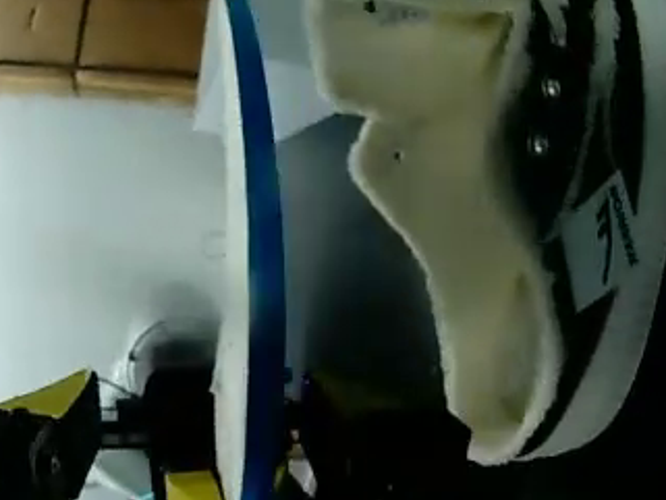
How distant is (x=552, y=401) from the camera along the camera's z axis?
13.1 centimetres

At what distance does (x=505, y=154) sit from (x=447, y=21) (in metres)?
0.079

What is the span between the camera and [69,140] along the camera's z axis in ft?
4.211

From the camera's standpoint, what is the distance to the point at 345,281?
0.426 meters

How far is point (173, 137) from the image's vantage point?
1.415 meters

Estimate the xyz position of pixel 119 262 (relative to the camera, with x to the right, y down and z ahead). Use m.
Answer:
(-0.743, 0.051, 1.405)

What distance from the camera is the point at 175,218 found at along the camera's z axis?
1458 millimetres

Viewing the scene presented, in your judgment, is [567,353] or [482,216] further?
[482,216]

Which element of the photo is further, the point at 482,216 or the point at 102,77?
the point at 102,77

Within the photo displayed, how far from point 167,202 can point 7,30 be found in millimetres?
870

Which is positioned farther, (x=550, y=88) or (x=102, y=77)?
(x=102, y=77)

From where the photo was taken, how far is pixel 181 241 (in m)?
1.479

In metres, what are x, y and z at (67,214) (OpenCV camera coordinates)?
(-0.913, -0.117, 1.314)

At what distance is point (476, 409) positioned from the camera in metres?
0.167

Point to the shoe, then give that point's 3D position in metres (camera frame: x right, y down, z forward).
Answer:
(513,144), at (0.048, -0.025, 0.104)

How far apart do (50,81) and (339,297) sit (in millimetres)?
1301

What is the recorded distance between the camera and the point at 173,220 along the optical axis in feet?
4.781

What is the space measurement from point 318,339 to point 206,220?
1139 millimetres
